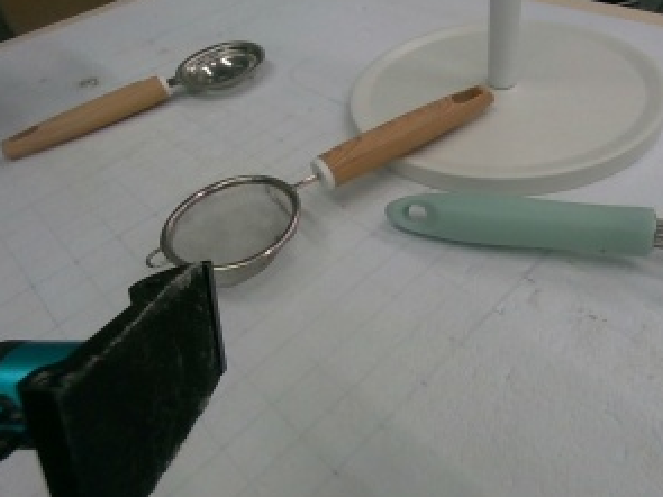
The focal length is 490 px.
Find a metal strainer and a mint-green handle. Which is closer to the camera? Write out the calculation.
Metal strainer: pixel (230, 228), depth ≈ 27.5 cm
Mint-green handle: pixel (491, 219), depth ≈ 23.2 cm
Depths: 23.2 < 27.5
Closer: mint-green handle
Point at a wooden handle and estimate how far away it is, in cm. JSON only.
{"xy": [142, 95], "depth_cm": 37.0}
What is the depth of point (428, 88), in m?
0.337
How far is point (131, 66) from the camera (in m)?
0.448
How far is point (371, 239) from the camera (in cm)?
25.7
